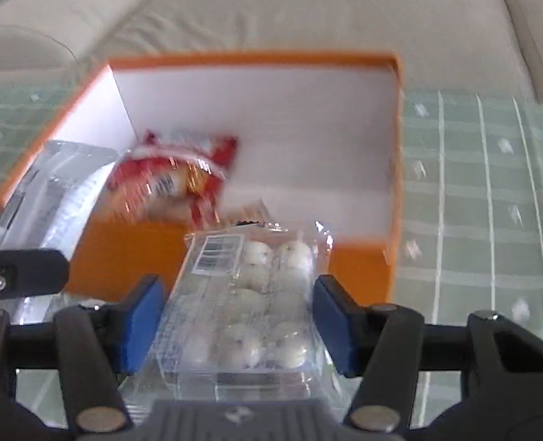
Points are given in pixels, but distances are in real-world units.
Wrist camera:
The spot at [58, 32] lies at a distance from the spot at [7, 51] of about 12.3 centimeters.
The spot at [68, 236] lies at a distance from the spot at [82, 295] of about 22.4 centimeters.
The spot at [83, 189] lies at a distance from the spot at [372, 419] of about 17.4 centimeters.
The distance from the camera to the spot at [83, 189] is 19.8 centimeters.
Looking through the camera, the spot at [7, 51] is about 76.2 centimeters away.
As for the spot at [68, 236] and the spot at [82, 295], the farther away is the spot at [82, 295].
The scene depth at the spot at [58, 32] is 75.1 centimeters.
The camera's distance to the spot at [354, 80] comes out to 40.8 centimeters.
